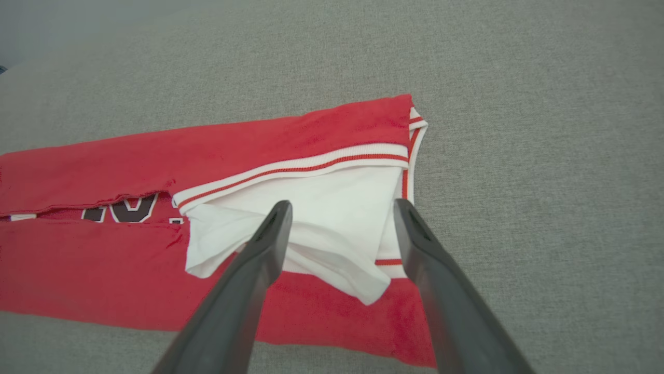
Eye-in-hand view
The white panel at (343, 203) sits 17 cm from the camera.
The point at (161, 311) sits 17 cm from the camera.
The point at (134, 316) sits 18 cm from the camera.
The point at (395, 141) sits 17 cm from the camera.
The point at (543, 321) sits 14 cm from the camera.
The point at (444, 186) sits 18 cm from the camera.
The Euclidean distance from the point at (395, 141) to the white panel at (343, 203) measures 5 cm.
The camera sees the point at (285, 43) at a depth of 26 cm.
